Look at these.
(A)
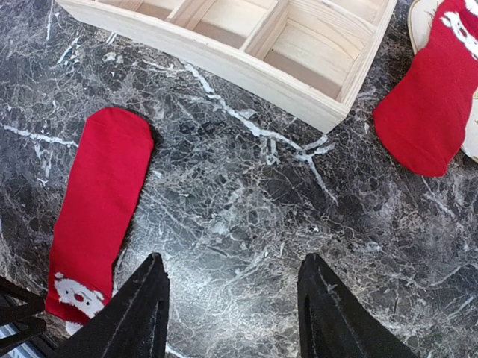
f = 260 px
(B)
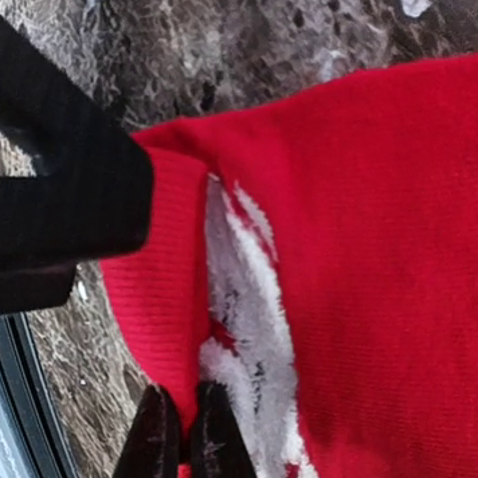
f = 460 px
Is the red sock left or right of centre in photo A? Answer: Left
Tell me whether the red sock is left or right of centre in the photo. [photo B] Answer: Right
